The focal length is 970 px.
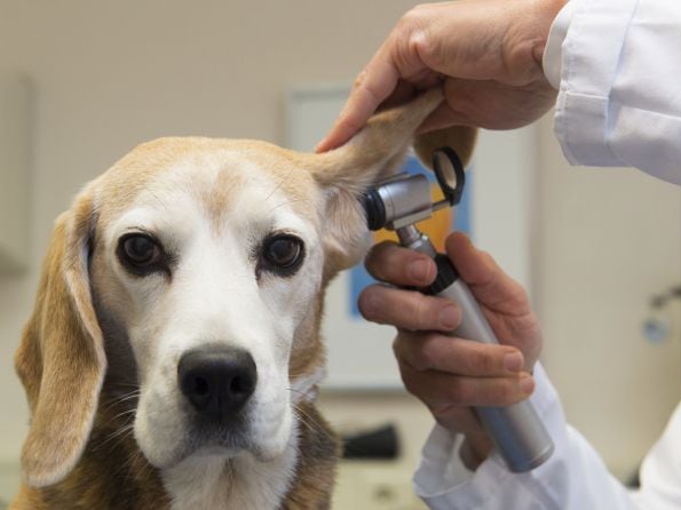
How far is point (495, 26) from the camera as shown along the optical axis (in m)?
0.94

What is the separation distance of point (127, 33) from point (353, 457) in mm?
1339

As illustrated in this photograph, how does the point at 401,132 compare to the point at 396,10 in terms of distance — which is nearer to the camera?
the point at 401,132

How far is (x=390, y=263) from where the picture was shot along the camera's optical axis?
3.27 ft

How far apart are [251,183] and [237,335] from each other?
0.18 m

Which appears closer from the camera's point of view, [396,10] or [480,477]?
[480,477]

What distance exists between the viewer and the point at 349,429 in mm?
2596

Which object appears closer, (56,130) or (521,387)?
(521,387)

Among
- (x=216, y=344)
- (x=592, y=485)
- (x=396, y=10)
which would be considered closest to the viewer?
(x=216, y=344)

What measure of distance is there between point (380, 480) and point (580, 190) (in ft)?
3.02

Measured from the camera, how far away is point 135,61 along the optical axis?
8.94ft

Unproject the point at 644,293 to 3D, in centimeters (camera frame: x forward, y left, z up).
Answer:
(255, -79, -10)

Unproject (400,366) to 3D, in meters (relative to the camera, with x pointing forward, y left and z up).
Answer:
(1.15, -0.07, -0.13)

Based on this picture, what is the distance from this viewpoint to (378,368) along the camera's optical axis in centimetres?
261

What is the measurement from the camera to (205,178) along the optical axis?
0.91 m

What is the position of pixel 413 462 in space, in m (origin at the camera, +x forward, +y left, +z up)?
(2.57, -0.19, -0.55)

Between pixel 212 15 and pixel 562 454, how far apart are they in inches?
75.0

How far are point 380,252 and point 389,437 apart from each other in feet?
5.19

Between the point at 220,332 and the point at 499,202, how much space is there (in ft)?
6.01

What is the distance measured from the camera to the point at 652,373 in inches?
100

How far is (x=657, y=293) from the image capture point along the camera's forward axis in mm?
2544

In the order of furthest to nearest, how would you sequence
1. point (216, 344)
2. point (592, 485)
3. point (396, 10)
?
1. point (396, 10)
2. point (592, 485)
3. point (216, 344)

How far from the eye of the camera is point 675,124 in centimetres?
85
